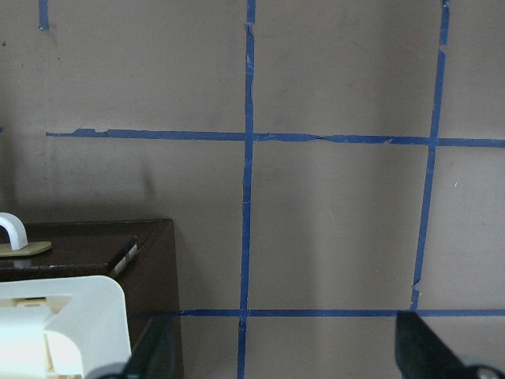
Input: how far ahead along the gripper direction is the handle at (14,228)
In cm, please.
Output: 19 cm
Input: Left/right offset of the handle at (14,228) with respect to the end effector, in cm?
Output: left by 24 cm
